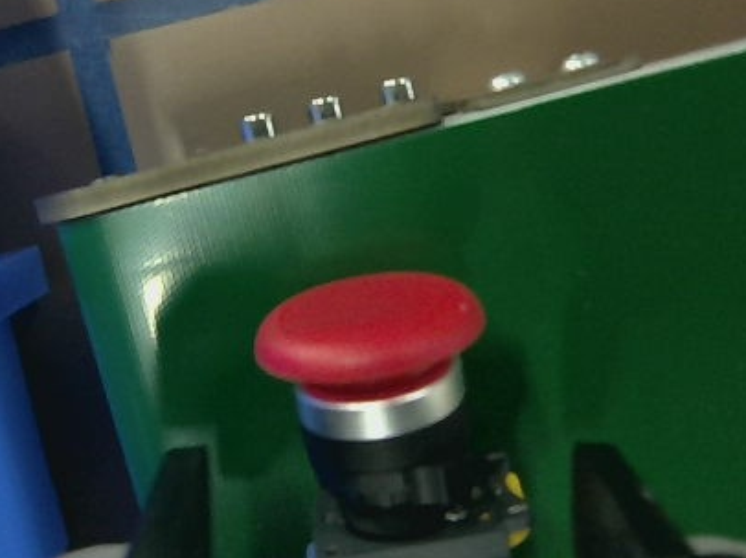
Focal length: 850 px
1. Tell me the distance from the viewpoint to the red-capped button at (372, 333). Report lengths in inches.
5.9
